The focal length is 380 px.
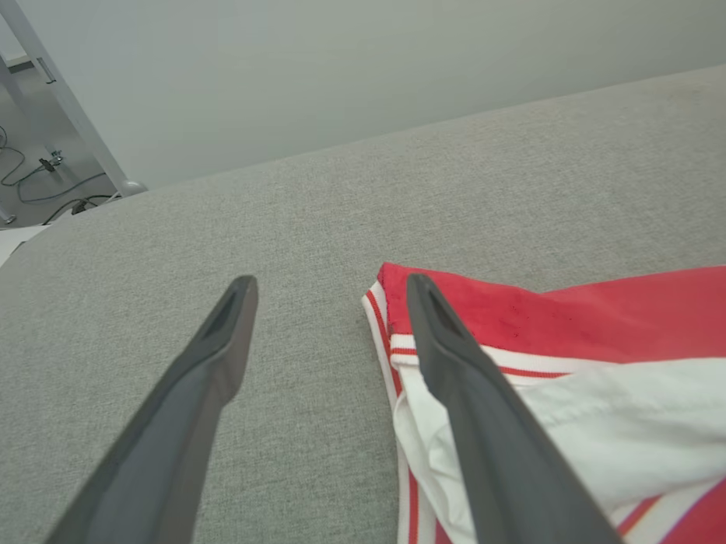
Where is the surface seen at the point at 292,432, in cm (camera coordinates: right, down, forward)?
(-3.6, 8.2, 19.3)

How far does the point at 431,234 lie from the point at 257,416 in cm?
16.3

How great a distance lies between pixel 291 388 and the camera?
0.681 ft

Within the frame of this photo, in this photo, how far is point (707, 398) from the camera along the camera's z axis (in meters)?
0.149

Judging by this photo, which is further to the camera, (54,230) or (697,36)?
(697,36)

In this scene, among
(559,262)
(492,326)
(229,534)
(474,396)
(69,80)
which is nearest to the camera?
(474,396)

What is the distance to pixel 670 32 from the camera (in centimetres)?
56.7

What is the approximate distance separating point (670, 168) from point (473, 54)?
0.349m

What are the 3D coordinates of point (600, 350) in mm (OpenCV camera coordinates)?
(114, 38, 196)

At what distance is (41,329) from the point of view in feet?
0.847

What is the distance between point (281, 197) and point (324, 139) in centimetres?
32.1

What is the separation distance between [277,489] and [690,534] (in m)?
0.168

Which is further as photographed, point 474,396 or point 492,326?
point 492,326

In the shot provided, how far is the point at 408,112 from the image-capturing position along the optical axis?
23.39 inches

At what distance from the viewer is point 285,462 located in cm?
18.4

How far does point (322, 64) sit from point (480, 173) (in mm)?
334

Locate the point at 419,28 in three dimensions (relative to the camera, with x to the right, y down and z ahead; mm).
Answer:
(77, -329, 509)

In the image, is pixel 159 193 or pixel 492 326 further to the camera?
pixel 159 193

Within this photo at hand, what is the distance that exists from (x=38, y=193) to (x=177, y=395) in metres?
1.548

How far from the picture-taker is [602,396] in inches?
6.23

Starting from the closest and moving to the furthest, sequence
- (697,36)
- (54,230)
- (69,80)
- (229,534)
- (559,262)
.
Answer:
(229,534)
(559,262)
(54,230)
(69,80)
(697,36)

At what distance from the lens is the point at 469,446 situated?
0.231ft

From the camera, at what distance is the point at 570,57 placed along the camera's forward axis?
22.43 inches
